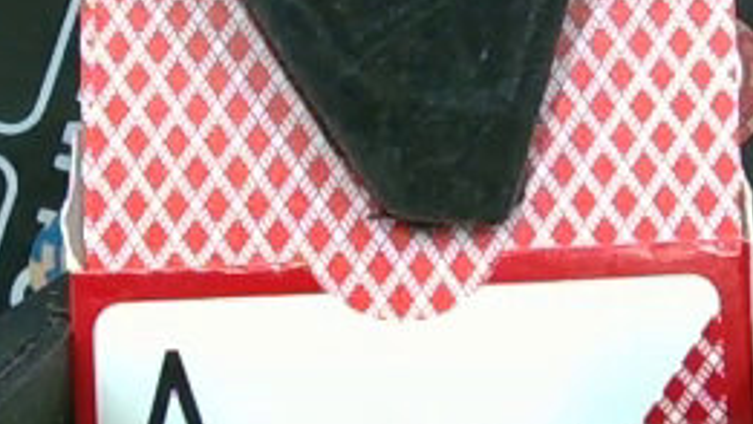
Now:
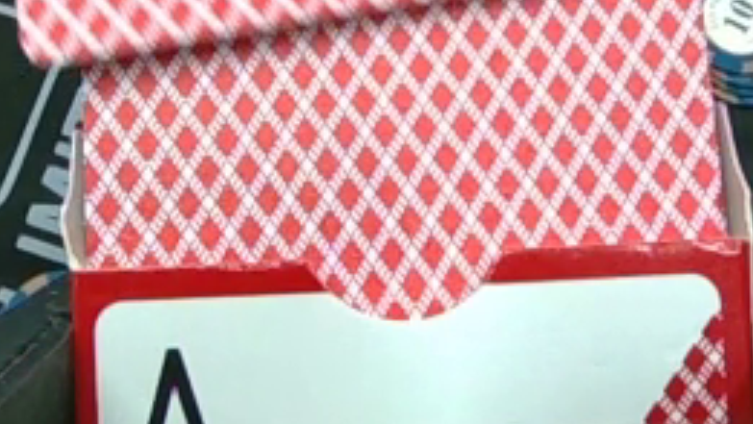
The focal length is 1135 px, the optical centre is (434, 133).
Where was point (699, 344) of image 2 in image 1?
moved
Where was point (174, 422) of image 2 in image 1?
moved
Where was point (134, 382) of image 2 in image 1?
moved
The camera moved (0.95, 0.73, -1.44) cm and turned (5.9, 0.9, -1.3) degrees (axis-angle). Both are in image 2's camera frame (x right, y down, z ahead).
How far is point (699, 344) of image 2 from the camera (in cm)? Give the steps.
Match in image 1: it moved, so can't triangulate
Depth by eye ≈ 10.6 cm
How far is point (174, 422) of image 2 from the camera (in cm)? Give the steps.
Match in image 1: it moved, so can't triangulate
Depth by eye ≈ 10.4 cm
